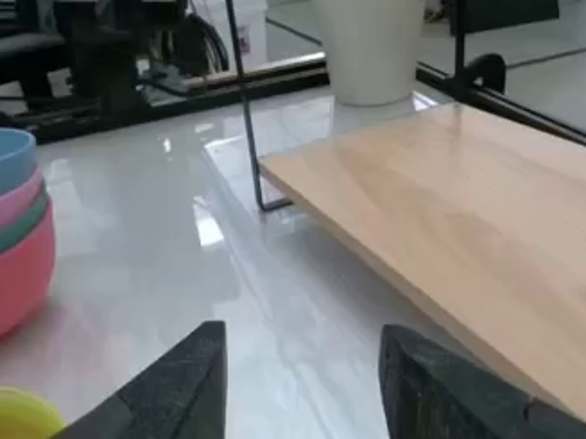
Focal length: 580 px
From the camera, how far is the surface at (296, 88)?
78.1 cm.
Let me know the depth of the surface at (49, 318).
38.3 cm.
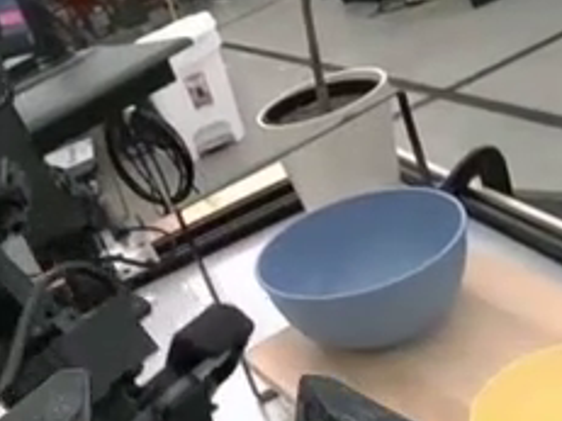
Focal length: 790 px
From the camera, how far is the surface at (137, 57)?
141.4 cm.
Let me know the depth of the surface at (361, 307).
52.5 cm.
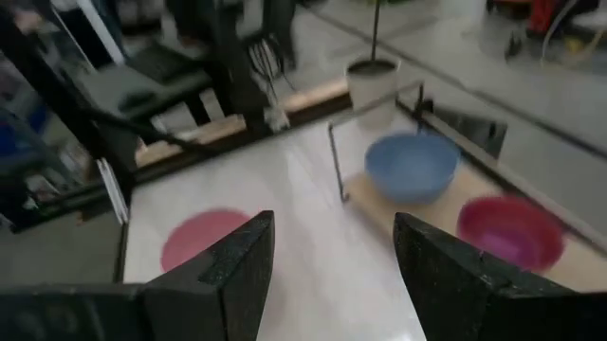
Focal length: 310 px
From the camera, how far is the surface at (392, 20)?
378.2 cm.
Let me know the depth of the surface at (138, 105).
100.2 cm.
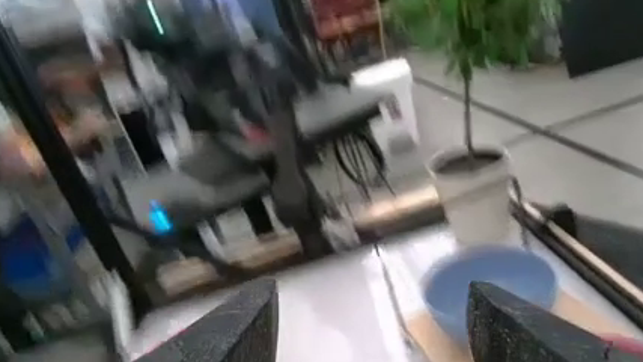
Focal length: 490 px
From the camera, how far is the surface at (398, 74)?
363.1 cm.
Let me know the depth of the surface at (435, 82).
533.7 cm.
